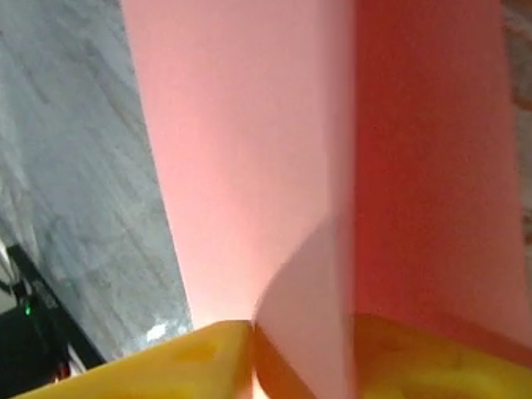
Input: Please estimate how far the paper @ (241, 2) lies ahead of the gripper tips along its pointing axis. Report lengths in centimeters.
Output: 3.7
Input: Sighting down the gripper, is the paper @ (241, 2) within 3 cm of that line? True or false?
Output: false
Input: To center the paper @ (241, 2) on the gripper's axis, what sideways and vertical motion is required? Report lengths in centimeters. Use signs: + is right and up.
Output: -0.9, 4.3
